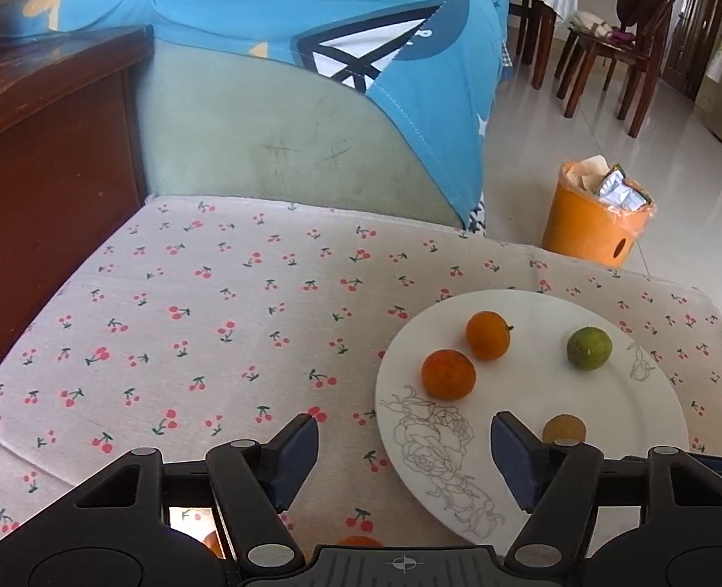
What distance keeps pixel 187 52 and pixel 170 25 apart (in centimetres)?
3.2

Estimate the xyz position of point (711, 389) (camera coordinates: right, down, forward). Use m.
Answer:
(0.275, 0.074, 0.277)

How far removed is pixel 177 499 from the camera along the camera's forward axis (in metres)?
0.088

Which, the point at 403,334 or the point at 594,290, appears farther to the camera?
the point at 594,290

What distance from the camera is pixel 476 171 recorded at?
370 millimetres

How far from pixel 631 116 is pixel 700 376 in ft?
7.940

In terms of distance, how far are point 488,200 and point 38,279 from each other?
1060 mm

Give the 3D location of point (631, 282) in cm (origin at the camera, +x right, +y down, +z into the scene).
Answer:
(25.1, -1.2, 37.2)

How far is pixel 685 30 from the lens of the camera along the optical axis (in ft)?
10.836

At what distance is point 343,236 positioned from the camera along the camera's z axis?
0.389 metres

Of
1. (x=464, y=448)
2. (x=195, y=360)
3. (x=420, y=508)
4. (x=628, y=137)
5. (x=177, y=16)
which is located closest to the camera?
(x=420, y=508)

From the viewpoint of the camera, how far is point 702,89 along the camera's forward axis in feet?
8.703

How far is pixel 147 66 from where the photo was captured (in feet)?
1.158

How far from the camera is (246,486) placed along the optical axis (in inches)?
3.24

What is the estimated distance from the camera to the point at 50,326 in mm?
279

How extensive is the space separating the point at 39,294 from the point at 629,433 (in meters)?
0.437

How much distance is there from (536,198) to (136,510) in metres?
1.276

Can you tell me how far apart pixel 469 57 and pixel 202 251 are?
25.9 cm

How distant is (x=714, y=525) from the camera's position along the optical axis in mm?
51

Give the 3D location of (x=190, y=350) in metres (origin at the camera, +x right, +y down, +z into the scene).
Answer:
(-0.112, 0.036, 0.283)

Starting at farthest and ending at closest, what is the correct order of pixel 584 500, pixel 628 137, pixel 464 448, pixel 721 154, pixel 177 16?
pixel 721 154 → pixel 628 137 → pixel 177 16 → pixel 464 448 → pixel 584 500

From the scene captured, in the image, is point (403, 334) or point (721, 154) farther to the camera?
point (721, 154)

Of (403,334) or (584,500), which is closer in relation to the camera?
(584,500)
